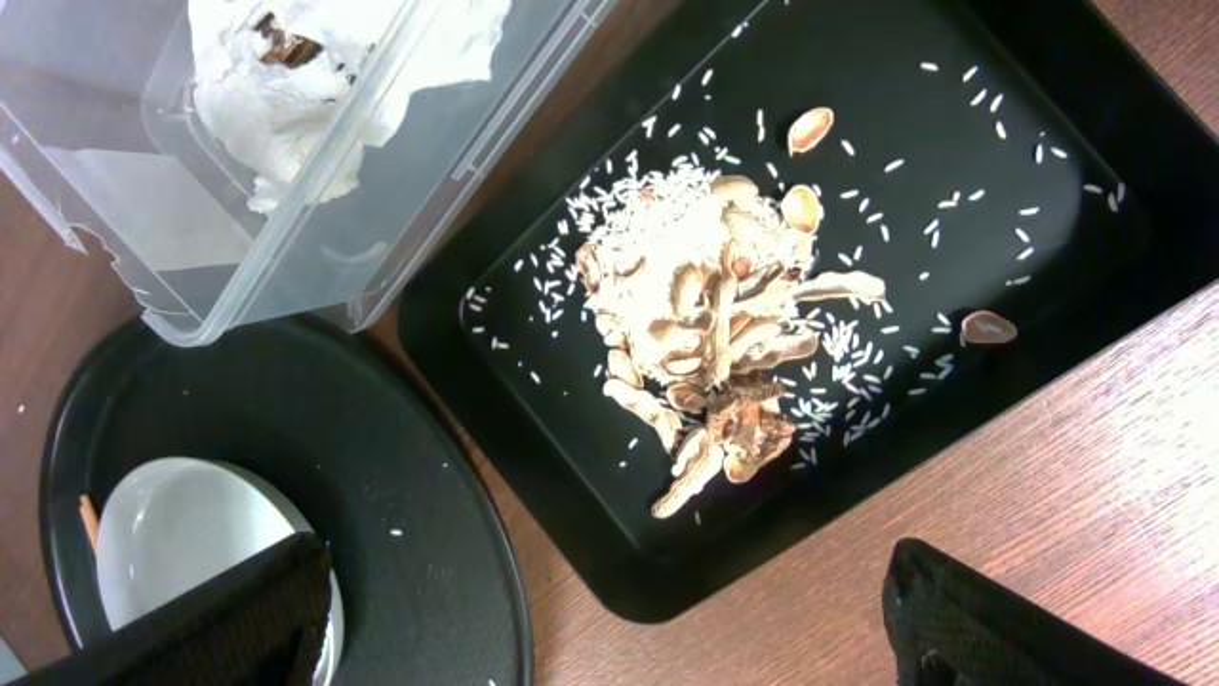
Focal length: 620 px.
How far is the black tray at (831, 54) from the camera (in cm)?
23.5
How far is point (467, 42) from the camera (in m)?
0.272
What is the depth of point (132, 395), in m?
0.397
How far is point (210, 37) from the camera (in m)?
0.282
